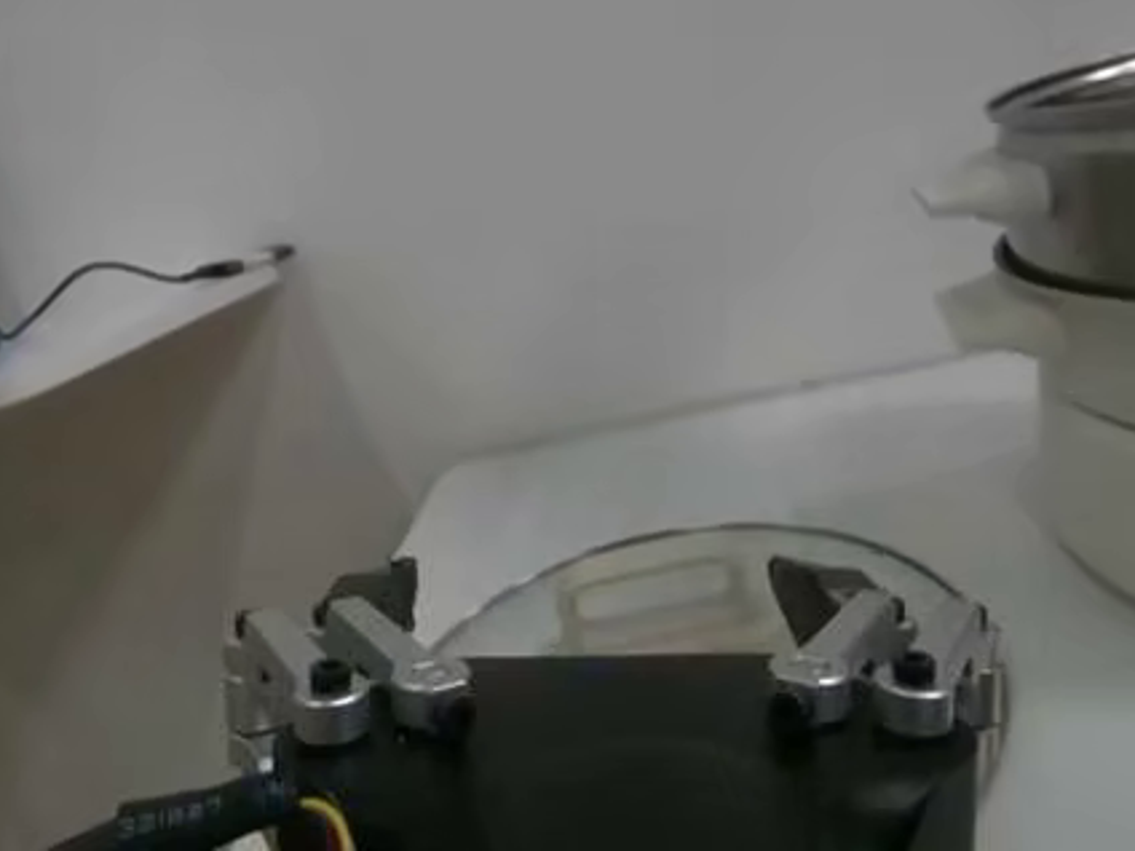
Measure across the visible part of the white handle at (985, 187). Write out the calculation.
Physical size ~ 5.2 cm
Edge pixels: (916, 187), (1048, 187)
Size in the image = 1048 - 916 = 132 px
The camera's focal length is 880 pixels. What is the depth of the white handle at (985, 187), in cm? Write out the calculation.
Distance = focal length * physical size / size in the image = 880 * 5.2 / 132 = 34.7 cm
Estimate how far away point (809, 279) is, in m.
0.71
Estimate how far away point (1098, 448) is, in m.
0.36
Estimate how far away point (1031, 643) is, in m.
0.37
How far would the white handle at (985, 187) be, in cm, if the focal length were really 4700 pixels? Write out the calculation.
Distance = focal length * physical size / size in the image = 4700 * 5.2 / 132 = 185.2 cm
